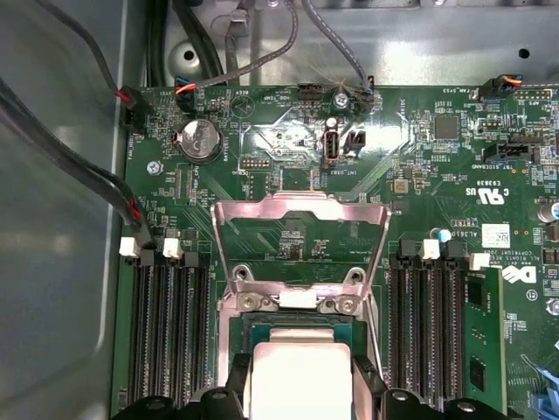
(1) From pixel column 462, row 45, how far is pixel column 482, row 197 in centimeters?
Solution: 8.8 centimeters
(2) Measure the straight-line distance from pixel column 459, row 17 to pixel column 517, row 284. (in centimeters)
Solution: 14.6 centimeters
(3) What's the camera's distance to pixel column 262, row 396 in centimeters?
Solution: 13.9 centimeters
